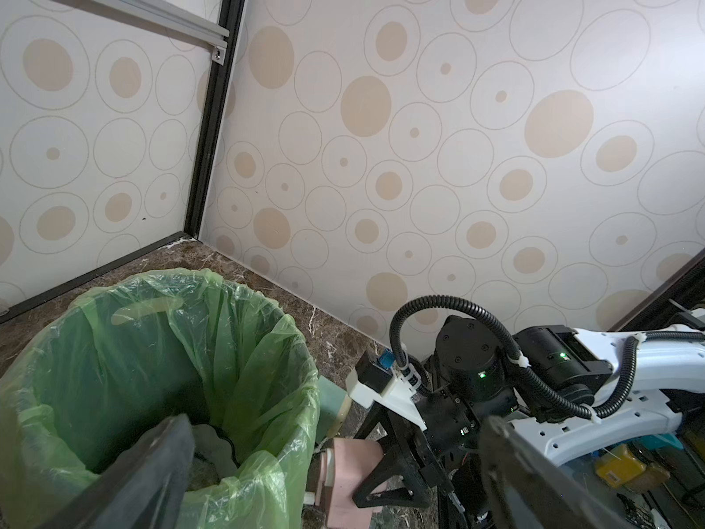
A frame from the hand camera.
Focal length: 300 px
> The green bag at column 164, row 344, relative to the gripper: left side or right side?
The answer is left.
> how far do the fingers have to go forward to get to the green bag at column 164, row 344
Something like 0.177 m.
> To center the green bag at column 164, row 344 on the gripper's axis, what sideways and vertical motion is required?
It's 0.175 m to the left and 0.121 m down in the gripper's frame.
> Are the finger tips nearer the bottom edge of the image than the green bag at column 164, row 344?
Yes.
